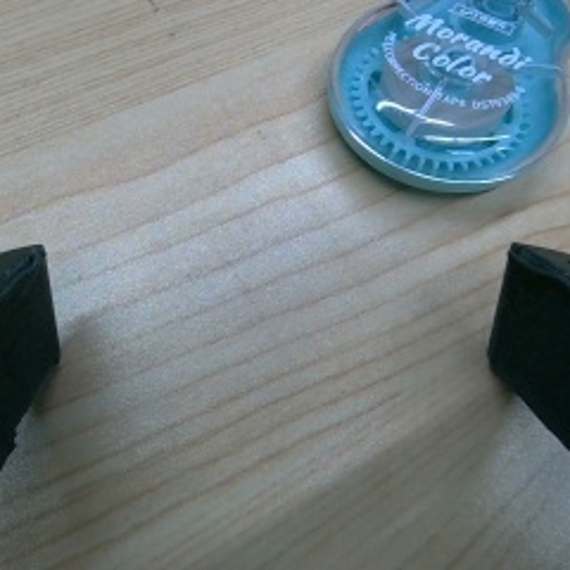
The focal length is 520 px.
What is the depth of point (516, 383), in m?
0.088
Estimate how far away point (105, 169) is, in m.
0.113
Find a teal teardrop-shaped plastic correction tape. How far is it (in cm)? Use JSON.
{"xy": [447, 93], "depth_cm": 10.4}
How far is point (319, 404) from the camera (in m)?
0.093
